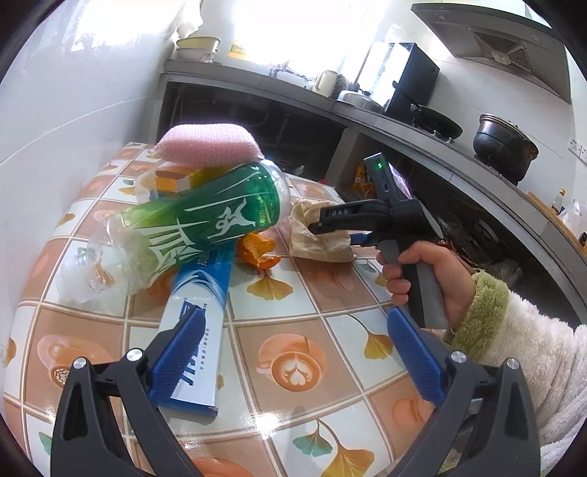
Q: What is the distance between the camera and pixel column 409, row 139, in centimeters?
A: about 70.5 cm
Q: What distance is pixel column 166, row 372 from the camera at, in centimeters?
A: about 6.6 cm
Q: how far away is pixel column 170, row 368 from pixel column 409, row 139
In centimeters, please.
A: about 92.2 cm
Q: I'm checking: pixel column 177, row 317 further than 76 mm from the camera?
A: yep
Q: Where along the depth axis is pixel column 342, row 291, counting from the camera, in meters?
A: about 0.287 m
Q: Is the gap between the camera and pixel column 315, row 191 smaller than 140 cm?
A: yep
